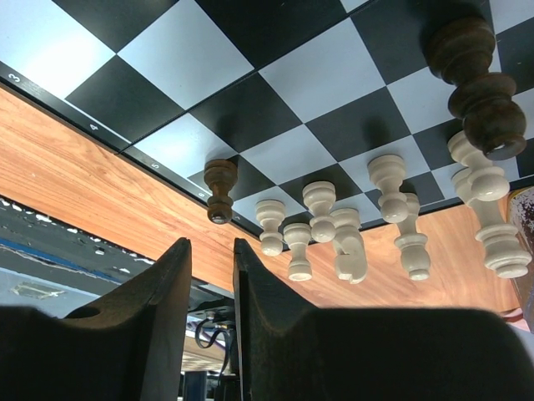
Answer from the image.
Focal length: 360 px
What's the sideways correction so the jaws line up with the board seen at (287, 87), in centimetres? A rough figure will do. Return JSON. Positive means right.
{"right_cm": 3}
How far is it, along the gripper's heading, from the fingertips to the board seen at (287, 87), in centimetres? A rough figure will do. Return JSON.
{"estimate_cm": 3}
